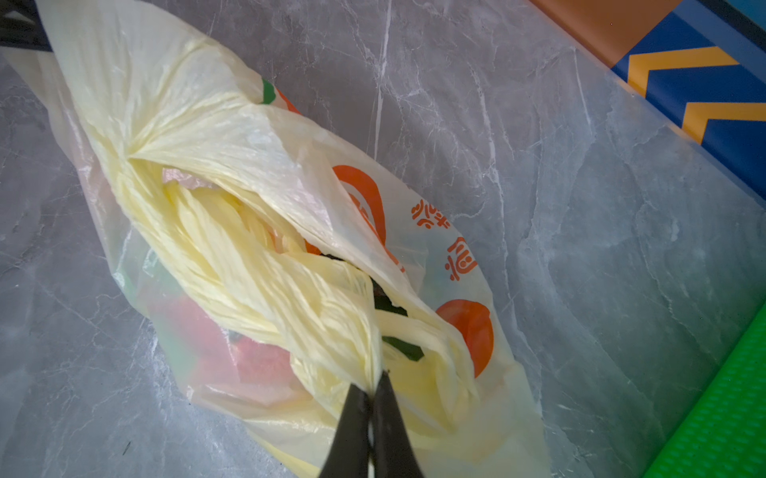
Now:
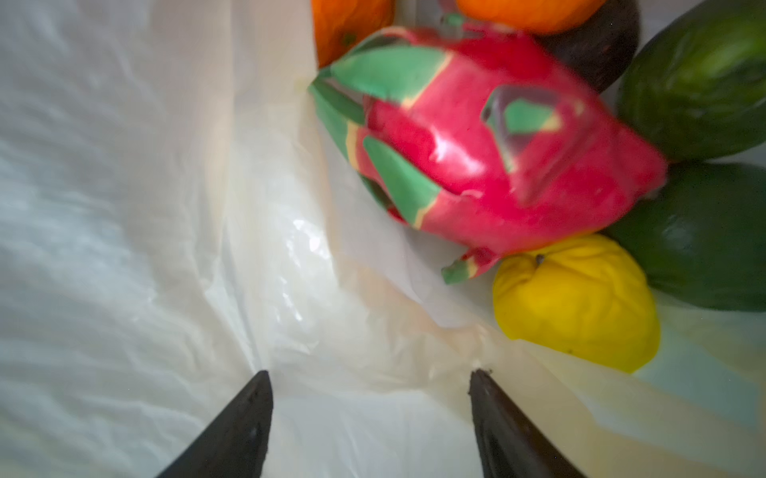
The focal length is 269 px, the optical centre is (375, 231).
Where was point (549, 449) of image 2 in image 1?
on the gripper
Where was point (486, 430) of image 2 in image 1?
on the gripper
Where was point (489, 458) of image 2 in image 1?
on the gripper
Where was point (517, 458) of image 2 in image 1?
on the gripper
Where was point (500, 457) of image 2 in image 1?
on the gripper
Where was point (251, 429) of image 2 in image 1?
on the gripper
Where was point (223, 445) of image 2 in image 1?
on the gripper
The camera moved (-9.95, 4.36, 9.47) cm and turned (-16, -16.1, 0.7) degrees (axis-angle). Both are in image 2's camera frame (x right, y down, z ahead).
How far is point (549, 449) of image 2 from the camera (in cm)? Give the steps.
Match in image 1: it moves with the camera, so can't triangulate
Depth by eye ~ 6.1 cm
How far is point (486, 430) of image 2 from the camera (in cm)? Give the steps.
Match in image 1: it moves with the camera, so can't triangulate
Depth by eye ~ 8.3 cm
